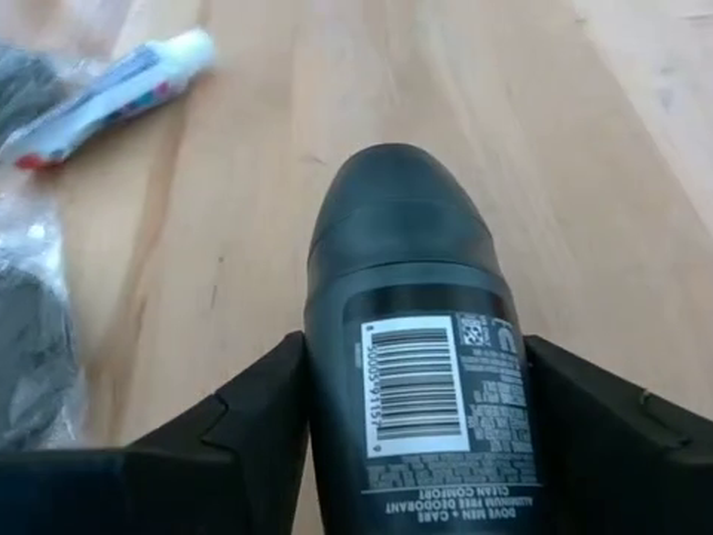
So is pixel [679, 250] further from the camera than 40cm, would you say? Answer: No
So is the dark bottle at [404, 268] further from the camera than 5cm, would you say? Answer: Yes
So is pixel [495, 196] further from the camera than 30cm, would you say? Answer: No
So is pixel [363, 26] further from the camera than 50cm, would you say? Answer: No
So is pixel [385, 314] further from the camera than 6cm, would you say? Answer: Yes
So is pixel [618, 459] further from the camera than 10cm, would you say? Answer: No
